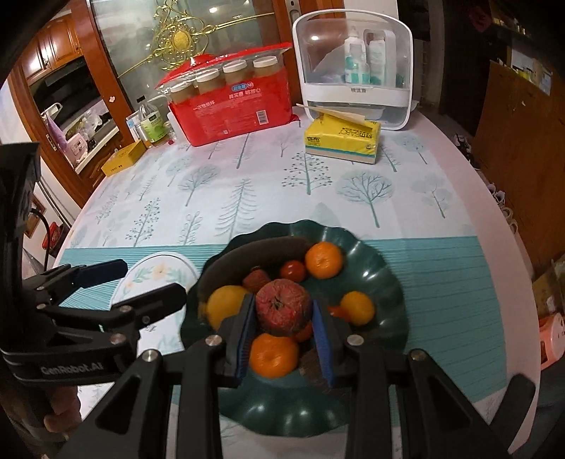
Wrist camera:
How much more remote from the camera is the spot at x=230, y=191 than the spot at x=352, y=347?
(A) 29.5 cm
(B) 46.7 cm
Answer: A
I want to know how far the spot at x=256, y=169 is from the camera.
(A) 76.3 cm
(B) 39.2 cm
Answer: B
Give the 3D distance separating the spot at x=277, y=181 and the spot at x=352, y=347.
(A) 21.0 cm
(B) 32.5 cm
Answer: B
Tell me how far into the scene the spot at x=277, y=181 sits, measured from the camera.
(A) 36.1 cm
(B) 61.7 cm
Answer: A
